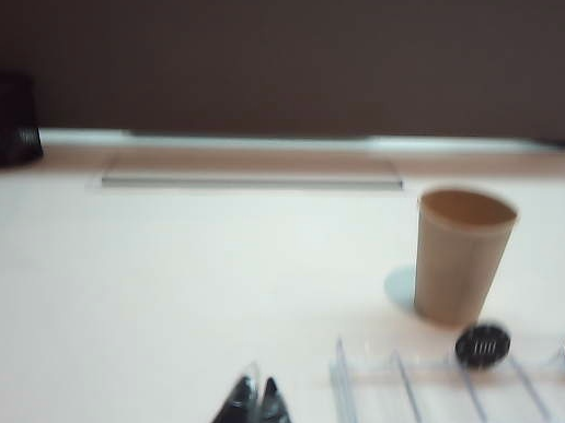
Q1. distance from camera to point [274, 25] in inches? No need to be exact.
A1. 25

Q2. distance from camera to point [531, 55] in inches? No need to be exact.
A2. 26

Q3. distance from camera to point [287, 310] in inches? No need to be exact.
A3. 16

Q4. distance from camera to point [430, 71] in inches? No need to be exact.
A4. 27

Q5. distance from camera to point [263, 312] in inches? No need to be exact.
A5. 16

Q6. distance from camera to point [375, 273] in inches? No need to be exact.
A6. 18

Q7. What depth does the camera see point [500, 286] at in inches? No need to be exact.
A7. 17

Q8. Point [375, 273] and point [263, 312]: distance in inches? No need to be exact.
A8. 5

